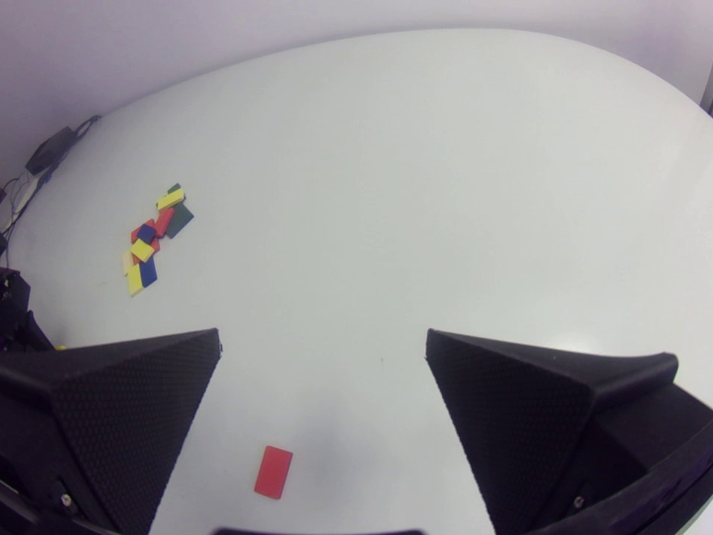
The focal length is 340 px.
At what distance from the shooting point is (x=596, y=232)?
263 mm

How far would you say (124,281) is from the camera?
0.363 metres

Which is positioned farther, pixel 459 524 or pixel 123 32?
pixel 123 32

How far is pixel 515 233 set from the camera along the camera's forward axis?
0.932 feet

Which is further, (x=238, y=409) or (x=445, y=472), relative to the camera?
(x=238, y=409)

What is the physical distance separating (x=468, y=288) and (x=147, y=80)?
90.6 cm

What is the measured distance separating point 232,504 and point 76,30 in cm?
105.0

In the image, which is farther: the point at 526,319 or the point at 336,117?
the point at 336,117

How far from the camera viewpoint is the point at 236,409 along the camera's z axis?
0.258m

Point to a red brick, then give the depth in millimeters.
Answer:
(274, 470), 222 millimeters

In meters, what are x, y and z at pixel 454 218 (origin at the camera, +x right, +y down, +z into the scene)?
(0.091, -0.044, 0.306)

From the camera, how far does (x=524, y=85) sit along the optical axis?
1.264 ft

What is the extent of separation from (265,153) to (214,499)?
0.402 metres

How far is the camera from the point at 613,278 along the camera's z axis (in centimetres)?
23.9

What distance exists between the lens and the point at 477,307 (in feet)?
0.854

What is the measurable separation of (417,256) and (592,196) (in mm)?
201

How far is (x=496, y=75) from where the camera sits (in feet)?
1.336

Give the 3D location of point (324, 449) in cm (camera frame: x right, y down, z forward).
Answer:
(-2.2, 13.7, 23.0)
